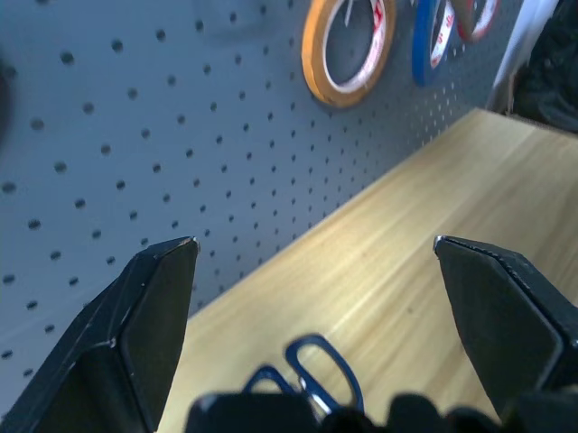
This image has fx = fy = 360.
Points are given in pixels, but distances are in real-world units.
The distance from point 83,250 to point 5,89 is 10 centimetres.
The estimated depth of point 39,209 from the camera is 20 centimetres.
The distance between the lens and point 165,172 is 24 centimetres.
The distance from point 39,209 to point 19,29 is 9 centimetres.
Seen from the camera, point 19,29 lies at a depth of 15 centimetres.
The distance from the camera to point 5,89 comes out to 16 centimetres.
